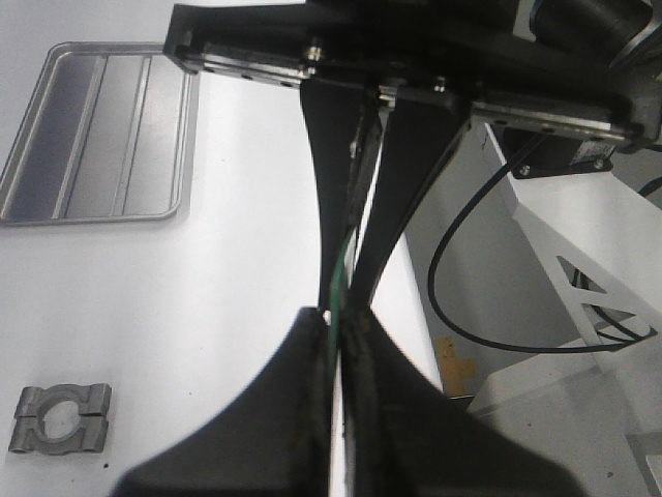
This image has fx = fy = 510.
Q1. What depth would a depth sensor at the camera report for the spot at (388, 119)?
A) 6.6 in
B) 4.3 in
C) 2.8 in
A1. A

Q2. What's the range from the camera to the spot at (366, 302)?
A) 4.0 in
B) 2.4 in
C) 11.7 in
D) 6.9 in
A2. D

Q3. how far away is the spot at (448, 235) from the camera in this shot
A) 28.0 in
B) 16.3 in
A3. B

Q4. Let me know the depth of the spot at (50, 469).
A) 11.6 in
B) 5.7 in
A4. A

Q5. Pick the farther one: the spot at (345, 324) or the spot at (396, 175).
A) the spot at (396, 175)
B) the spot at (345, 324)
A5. A

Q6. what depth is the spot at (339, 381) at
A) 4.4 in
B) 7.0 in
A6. A

